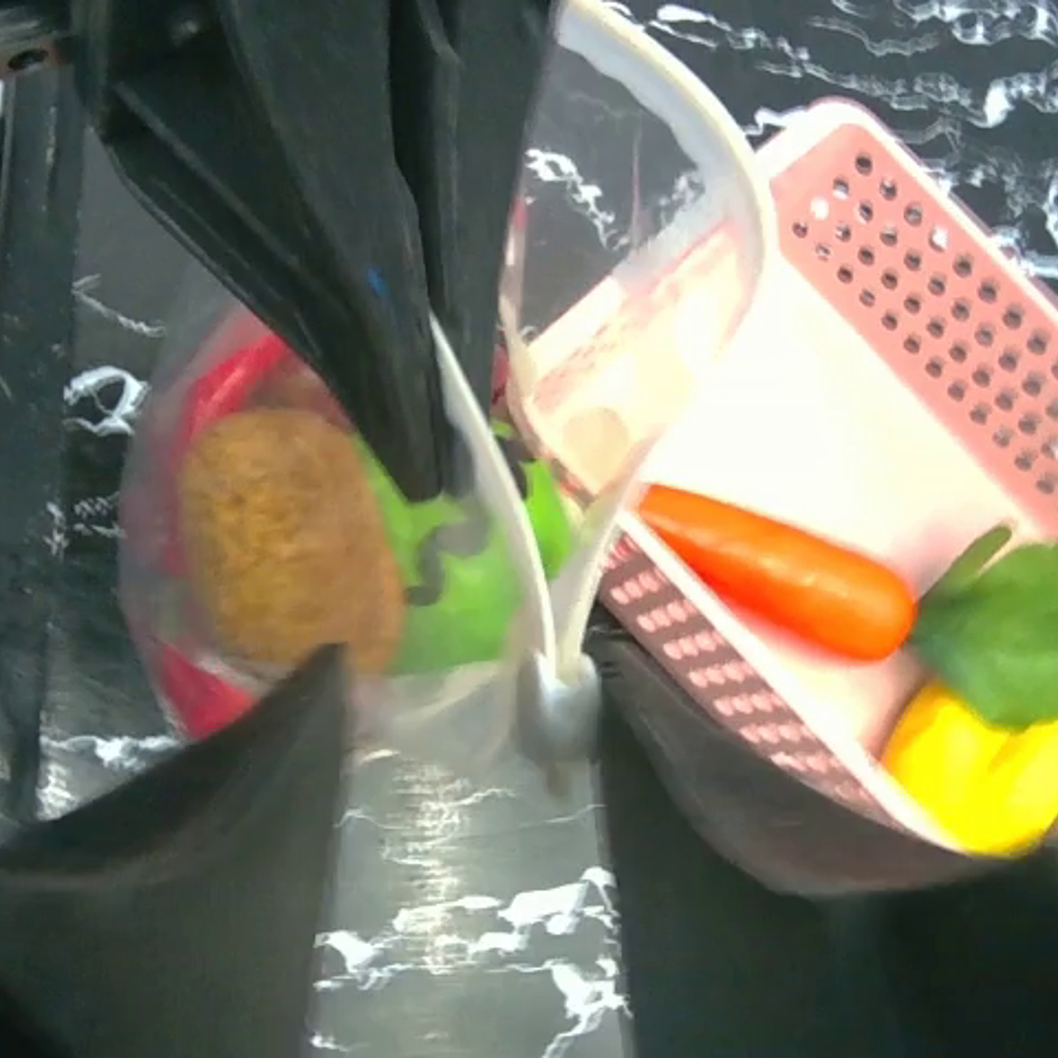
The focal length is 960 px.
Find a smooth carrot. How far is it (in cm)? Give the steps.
Position in the image: (814, 585)
Endpoints: (756, 612), (792, 527)
Size in pixels = √((792 - 756)² + (612 - 527)²) = 92 px
Actual size ≈ 3.7 cm
Depth = focal length · actual size / size in pixels = 960 · 3.7 / 92 = 38.6 cm
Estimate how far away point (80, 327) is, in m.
0.38
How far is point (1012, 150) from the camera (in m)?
0.52
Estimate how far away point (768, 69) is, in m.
0.49
